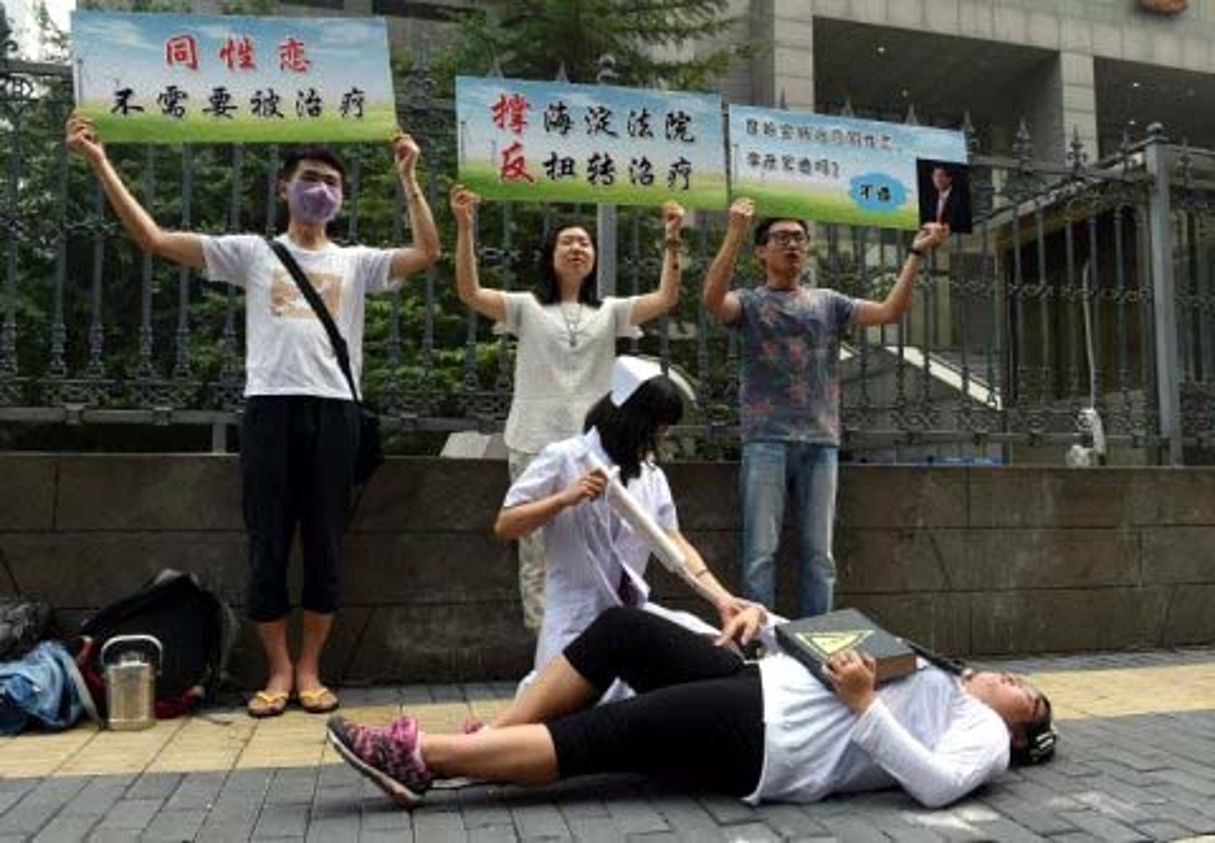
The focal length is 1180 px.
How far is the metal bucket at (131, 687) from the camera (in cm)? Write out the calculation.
Edges: (131, 634), (131, 730)
Real size: about 38.1 cm
Apparent size = 730 - 634 = 96 px
Distance from the camera = focal length * real size / apparent size = 1180 * 38.1 / 96 = 468.3 cm
